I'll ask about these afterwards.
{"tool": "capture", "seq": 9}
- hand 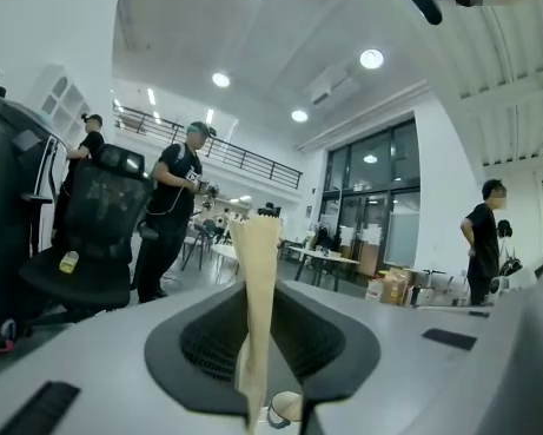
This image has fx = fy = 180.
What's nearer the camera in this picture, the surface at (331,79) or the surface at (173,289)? The nearer one is the surface at (173,289).
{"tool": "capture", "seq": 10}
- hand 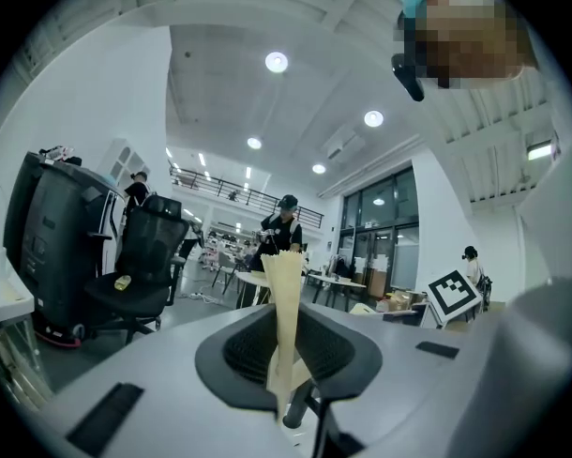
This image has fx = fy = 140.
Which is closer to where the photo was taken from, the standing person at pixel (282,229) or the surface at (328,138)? The standing person at pixel (282,229), I think.
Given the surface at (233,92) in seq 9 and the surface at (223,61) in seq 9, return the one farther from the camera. The surface at (233,92) in seq 9.
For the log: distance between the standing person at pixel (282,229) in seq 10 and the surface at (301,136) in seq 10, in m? Approximately 5.18 m.
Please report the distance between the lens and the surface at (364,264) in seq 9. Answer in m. About 4.42 m from the camera.
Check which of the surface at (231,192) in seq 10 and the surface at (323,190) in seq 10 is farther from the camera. Farther: the surface at (323,190) in seq 10
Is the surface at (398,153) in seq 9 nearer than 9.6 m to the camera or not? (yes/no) yes
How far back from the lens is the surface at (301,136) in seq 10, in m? Roughly 5.15 m from the viewpoint.
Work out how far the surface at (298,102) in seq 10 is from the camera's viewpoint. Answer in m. Somewhere near 3.86 m.
